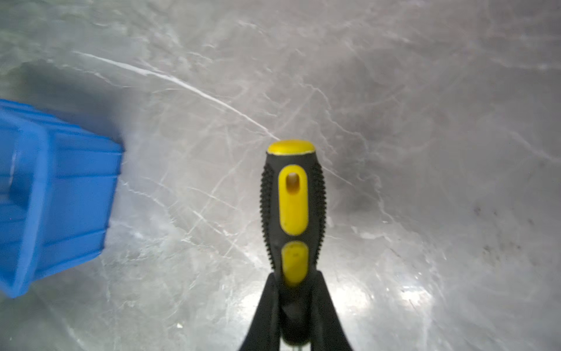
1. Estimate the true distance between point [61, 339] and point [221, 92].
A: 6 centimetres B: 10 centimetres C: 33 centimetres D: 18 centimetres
C
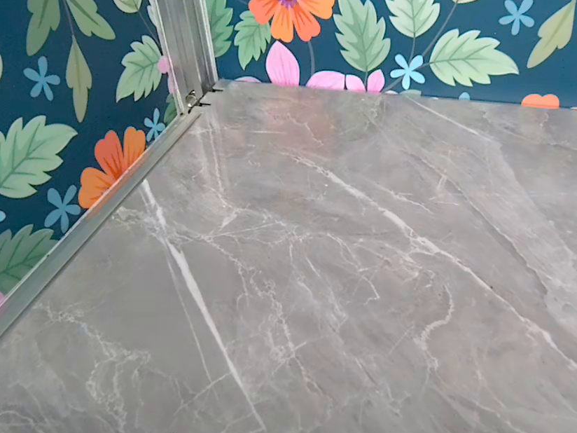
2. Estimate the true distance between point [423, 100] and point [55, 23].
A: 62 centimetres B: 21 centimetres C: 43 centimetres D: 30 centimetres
D
